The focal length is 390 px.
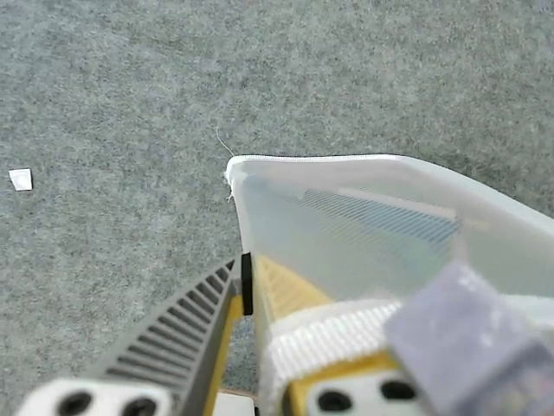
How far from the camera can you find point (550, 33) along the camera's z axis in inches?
12.04

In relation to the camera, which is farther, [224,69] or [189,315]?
[224,69]

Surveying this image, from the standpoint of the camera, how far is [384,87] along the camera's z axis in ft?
0.956

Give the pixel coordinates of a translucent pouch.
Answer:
(363, 235)

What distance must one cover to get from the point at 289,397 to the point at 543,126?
1.057 feet

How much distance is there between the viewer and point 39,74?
26.8 cm

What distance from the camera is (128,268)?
0.886 ft

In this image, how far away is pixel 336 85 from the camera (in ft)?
0.945

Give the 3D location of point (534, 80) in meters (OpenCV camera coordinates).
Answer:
(0.205, -0.095, 0.303)

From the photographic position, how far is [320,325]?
0.284ft

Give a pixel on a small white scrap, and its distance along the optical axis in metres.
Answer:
(19, 179), 0.264 metres

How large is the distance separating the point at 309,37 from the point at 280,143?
80 mm

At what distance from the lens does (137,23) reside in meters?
0.275

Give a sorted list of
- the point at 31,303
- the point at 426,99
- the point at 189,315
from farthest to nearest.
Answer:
the point at 426,99, the point at 31,303, the point at 189,315

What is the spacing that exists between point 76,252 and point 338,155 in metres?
0.193

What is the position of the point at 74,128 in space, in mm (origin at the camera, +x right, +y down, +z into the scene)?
(-131, -51, 269)

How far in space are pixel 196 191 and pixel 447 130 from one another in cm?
19.1

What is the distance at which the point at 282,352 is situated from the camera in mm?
83

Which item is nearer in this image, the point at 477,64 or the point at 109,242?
the point at 109,242
